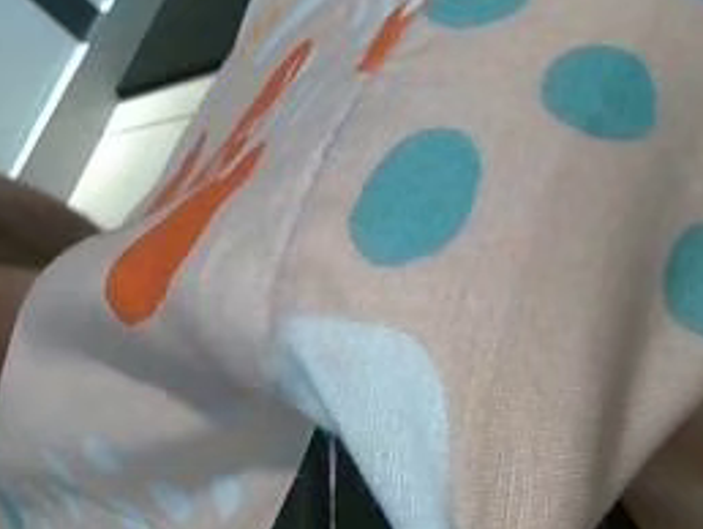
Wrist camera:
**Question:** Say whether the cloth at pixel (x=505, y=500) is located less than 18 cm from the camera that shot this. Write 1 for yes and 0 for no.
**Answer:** 1

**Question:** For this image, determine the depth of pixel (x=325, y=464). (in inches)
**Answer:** I'd estimate 3.2 in.

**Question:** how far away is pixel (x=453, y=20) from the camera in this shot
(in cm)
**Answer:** About 11.8 cm.

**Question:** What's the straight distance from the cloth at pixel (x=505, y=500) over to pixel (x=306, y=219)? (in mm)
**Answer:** About 36 mm.

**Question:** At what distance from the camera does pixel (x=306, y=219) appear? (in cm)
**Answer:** About 10.0 cm.

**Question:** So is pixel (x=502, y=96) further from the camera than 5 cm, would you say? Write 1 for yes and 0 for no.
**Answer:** 1

